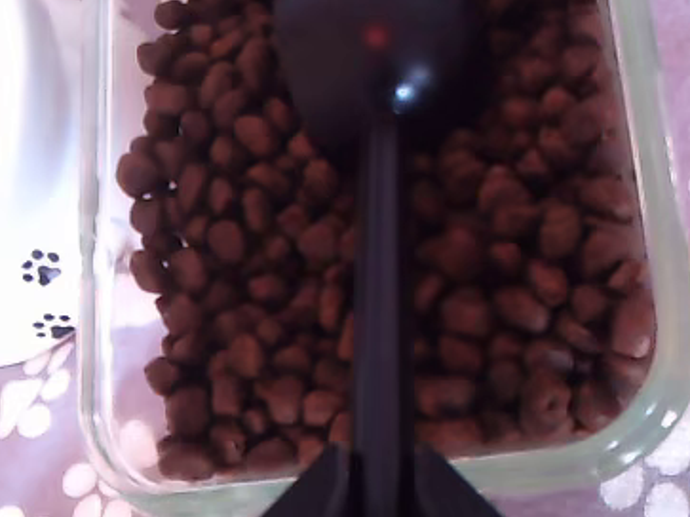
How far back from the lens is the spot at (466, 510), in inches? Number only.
4.1
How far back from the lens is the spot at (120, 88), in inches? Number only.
7.8
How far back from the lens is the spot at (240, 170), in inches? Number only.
7.4
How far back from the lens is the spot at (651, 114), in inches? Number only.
5.4
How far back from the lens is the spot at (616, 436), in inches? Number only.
5.0
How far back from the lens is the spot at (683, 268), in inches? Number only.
5.1
